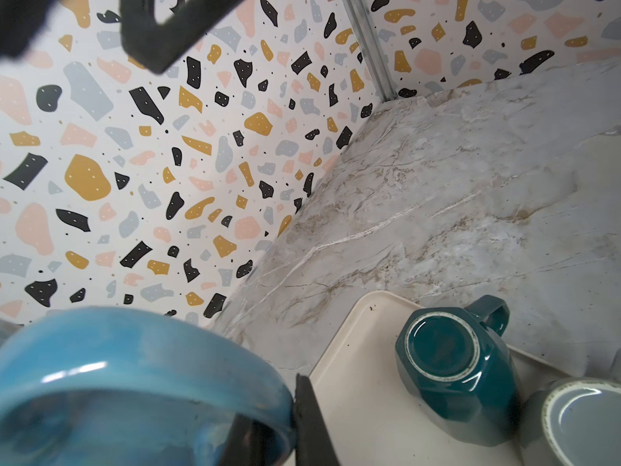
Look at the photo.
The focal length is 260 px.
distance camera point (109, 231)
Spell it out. four hundred fifteen millimetres
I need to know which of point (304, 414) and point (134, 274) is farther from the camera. point (134, 274)
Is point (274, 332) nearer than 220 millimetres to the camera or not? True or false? false
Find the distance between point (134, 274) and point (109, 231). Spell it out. eighty-five millimetres
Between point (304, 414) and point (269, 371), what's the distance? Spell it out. fifteen millimetres
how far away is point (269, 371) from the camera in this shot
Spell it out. seventy-six millimetres
